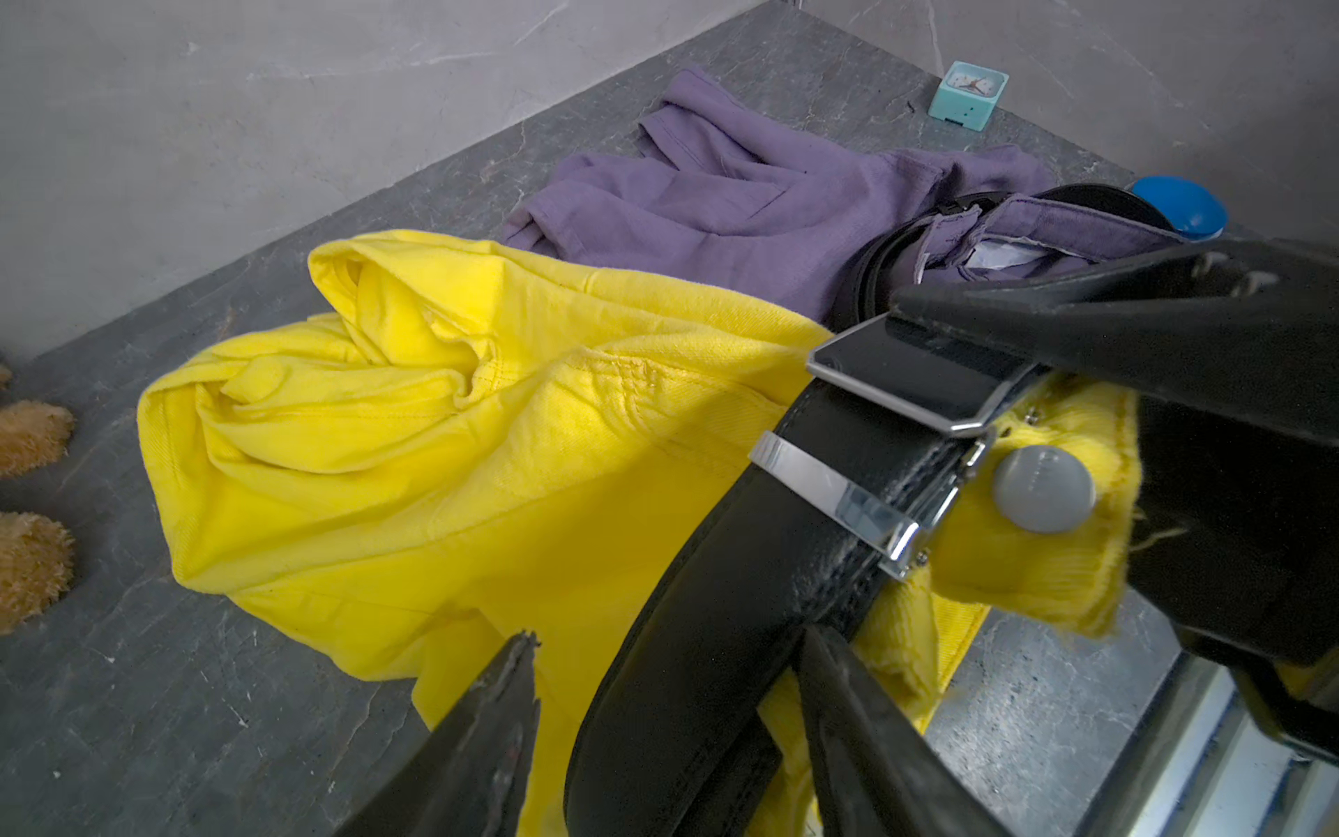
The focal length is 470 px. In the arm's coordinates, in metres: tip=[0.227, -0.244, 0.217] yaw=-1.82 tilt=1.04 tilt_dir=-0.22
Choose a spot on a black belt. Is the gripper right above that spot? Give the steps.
Black belt: at (724, 579)
Where the gripper would land: (669, 665)
Error right in the picture ≈ 0.012 m
Error up in the picture ≈ 0.014 m
Picture right, in the arm's axes = (cos(yaw), sin(yaw)) = (cos(-1.82), sin(-1.82)) = (-0.247, -0.969)
Picture up, in the arm's axes = (-sin(yaw), cos(yaw)) = (0.969, -0.247)
Move = error right × picture right + error up × picture up = 0.012 × (-0.247, -0.969) + 0.014 × (0.969, -0.247) = (0.011, -0.015) m
New position = tip + move = (0.227, -0.244) + (0.011, -0.015) = (0.238, -0.259) m
Distance to move = √(0.011² + (-0.015)²) = 0.019 m
Lined up (within 0.02 m)? 0.019 < 0.02, so yes
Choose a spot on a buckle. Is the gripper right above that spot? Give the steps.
Buckle: at (911, 377)
Where the gripper would land: (669, 665)
Error right in the picture ≈ 0.053 m
Error up in the picture ≈ 0.048 m
Picture right, in the arm's axes = (cos(yaw), sin(yaw)) = (cos(-1.82), sin(-1.82)) = (-0.247, -0.969)
Picture up, in the arm's axes = (-sin(yaw), cos(yaw)) = (0.969, -0.247)
Move = error right × picture right + error up × picture up = 0.053 × (-0.247, -0.969) + 0.048 × (0.969, -0.247) = (0.033, -0.063) m
New position = tip + move = (0.227, -0.244) + (0.033, -0.063) = (0.260, -0.307) m
Distance to move = √(0.033² + (-0.063)²) = 0.071 m
Lined up (within 0.02 m)? 0.071 ≥ 0.02, so no
